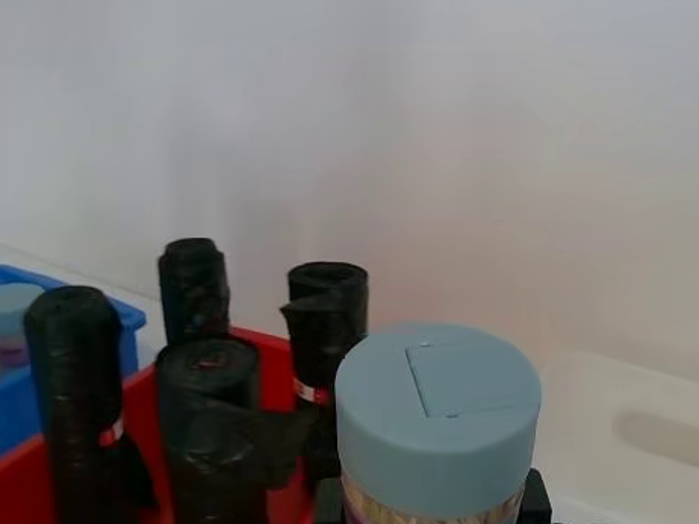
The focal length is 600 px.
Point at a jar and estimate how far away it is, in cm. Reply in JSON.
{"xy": [439, 400], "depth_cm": 12.3}
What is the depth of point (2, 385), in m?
0.376
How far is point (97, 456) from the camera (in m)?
0.310
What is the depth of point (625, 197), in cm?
40.3
